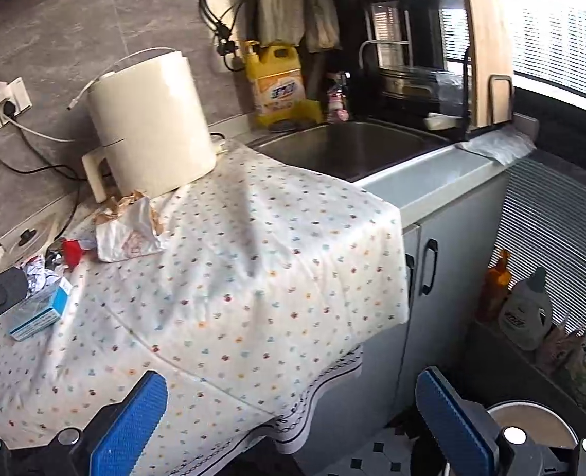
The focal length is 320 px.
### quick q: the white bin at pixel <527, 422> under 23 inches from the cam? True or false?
true

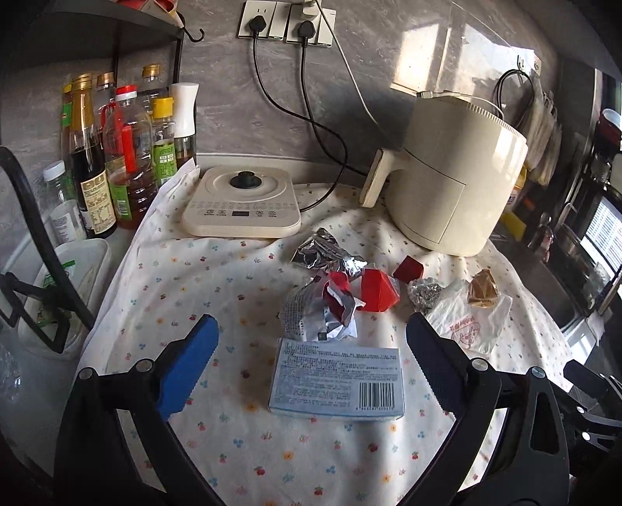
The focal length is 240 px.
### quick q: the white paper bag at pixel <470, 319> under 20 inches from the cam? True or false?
true

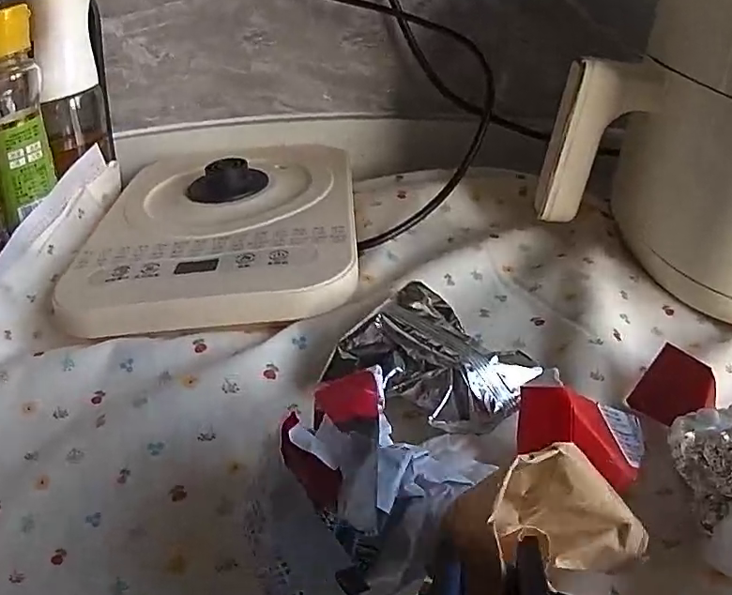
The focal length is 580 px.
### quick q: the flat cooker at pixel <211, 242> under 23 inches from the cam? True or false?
true

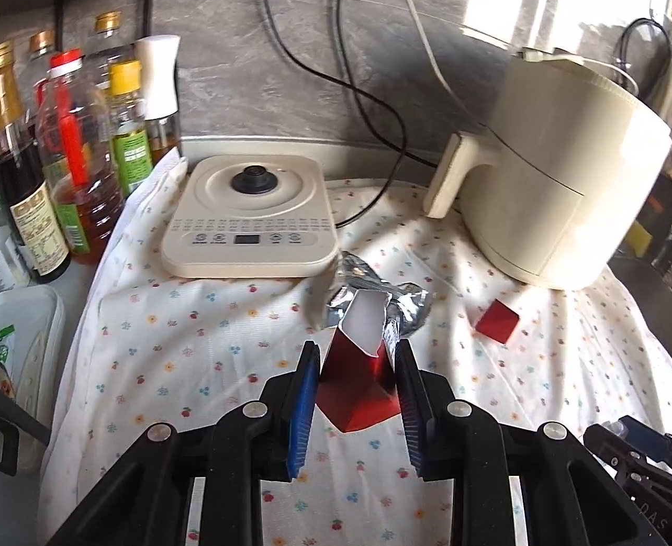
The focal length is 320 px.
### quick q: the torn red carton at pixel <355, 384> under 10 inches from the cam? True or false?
true

